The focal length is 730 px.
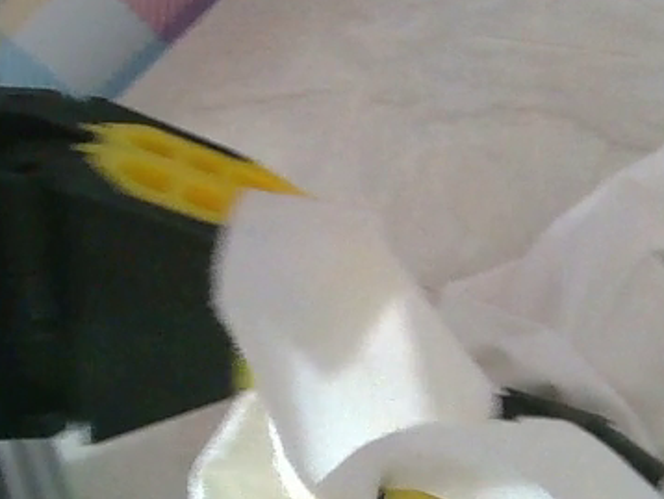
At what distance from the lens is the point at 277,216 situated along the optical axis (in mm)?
142

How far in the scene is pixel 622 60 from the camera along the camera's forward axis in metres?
0.383

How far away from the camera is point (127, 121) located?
16.3cm

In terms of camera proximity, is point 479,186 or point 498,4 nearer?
point 479,186

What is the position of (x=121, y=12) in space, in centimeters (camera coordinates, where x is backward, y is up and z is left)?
(-63.7, 20.5, 18.1)

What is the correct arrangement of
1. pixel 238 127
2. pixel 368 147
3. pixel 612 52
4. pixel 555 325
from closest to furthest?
pixel 555 325 < pixel 612 52 < pixel 368 147 < pixel 238 127

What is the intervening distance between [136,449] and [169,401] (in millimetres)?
296

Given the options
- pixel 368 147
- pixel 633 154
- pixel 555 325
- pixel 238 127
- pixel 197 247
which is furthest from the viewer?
pixel 238 127

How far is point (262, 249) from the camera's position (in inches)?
5.28

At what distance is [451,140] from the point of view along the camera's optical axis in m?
0.416

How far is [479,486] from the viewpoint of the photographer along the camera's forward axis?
3.65 inches

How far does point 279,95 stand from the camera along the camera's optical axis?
0.514 metres

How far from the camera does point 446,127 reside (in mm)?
423

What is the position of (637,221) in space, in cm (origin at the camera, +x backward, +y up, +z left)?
(-32.2, 1.3, -13.8)

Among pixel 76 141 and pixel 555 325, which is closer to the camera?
pixel 76 141

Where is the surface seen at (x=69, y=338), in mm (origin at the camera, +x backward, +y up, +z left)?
(-141, -17, 50)

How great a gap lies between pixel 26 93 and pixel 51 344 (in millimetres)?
54

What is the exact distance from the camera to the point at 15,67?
24.29 inches

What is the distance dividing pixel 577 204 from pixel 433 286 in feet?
0.273

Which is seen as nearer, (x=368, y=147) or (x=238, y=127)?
(x=368, y=147)

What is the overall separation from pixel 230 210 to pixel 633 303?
19.6 centimetres

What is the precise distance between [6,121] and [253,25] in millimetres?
453

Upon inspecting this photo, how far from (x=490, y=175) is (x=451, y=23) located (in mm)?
127
